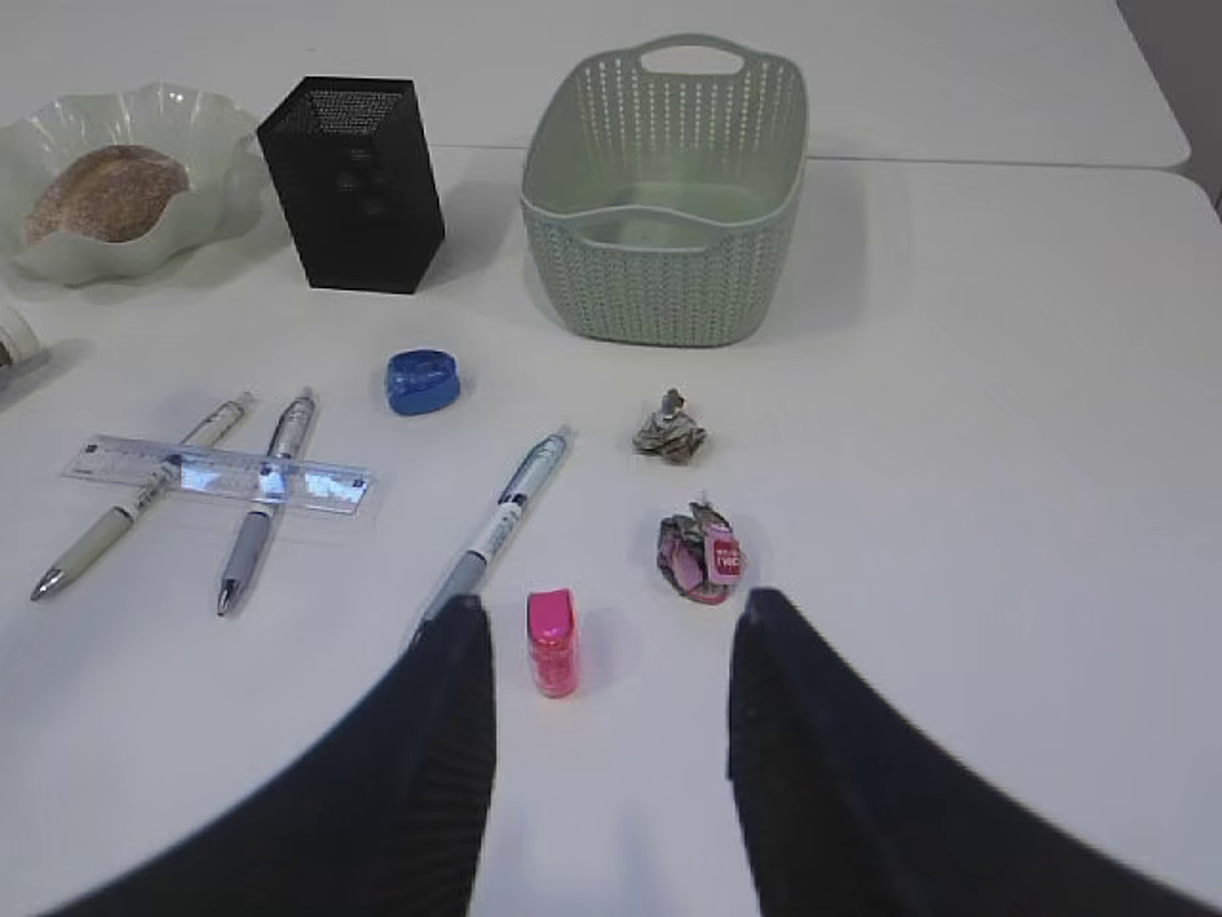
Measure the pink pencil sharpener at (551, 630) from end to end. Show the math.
Actual span ≈ 4.3 cm
Edge pixels: (547, 592), (559, 695)
Apparent span = √((559 − 547)² + (695 − 592)²) = 104 px
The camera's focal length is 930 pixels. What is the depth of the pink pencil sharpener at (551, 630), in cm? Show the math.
Depth = focal length × actual span ÷ apparent span = 930 × 4.3 ÷ 104 = 38.5 cm
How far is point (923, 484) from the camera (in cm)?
46.3
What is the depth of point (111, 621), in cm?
43.1
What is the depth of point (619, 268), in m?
0.501
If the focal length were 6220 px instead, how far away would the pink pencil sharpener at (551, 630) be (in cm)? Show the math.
Depth = focal length × actual span ÷ apparent span = 6220 × 4.3 ÷ 104 = 257.2 cm
